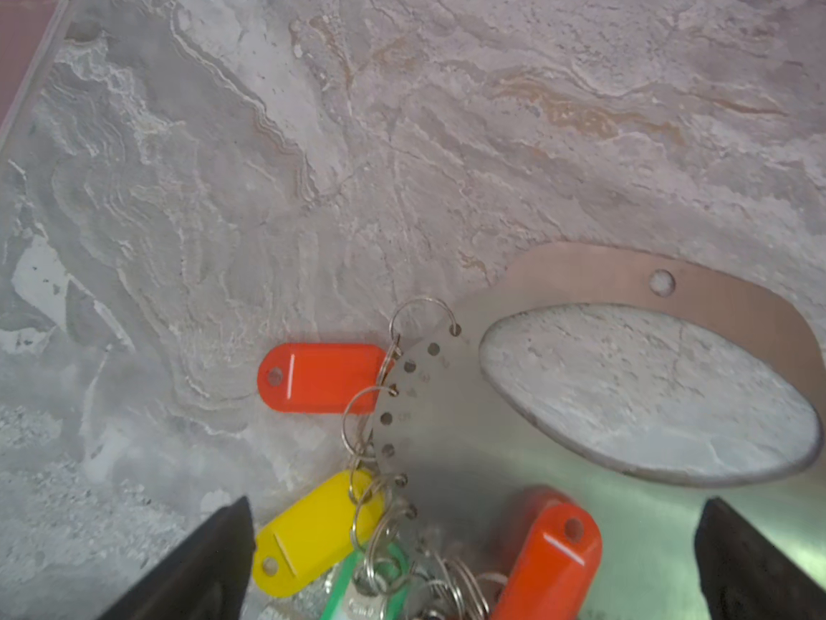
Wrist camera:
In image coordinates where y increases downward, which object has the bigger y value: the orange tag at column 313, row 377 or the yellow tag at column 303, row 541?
the yellow tag
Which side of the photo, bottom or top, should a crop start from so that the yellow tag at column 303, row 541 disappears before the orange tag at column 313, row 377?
bottom
